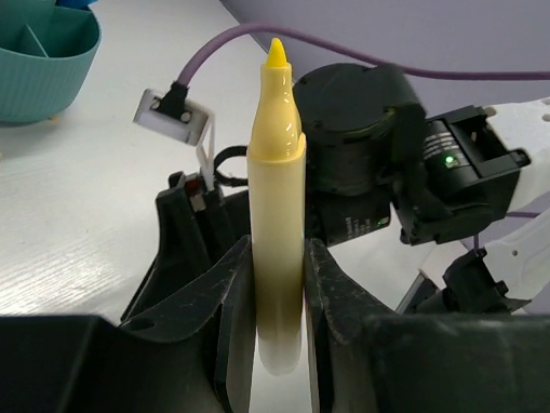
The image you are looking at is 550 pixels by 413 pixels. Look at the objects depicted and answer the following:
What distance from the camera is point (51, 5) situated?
366 millimetres

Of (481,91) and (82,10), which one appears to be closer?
(82,10)

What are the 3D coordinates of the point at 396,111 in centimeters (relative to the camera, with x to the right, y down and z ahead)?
(6.3, -4.9, 21.5)

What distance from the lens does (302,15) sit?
2.759ft

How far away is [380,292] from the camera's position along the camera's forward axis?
572 mm

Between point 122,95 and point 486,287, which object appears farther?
point 122,95

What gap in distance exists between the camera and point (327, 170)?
23.1 centimetres

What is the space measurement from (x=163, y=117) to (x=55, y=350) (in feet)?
0.77

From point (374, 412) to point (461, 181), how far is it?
253 millimetres

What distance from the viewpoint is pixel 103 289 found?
0.36 metres

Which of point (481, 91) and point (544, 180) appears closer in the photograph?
point (544, 180)

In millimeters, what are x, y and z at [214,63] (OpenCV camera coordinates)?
(-98, -234, 692)

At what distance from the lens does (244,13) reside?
91.3 cm

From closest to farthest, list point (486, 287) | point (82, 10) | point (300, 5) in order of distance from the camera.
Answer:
point (82, 10), point (486, 287), point (300, 5)

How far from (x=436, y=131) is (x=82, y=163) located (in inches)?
13.04

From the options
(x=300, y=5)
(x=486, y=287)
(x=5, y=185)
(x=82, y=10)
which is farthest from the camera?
(x=300, y=5)

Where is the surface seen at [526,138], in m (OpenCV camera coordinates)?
(0.163, -0.044, 0.262)

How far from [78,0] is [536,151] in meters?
0.41

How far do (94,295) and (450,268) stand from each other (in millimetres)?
394

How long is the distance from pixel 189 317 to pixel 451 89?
2.490 feet

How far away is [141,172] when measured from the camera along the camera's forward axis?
0.46 meters

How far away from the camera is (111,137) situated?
18.40 inches

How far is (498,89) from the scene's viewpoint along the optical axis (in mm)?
684
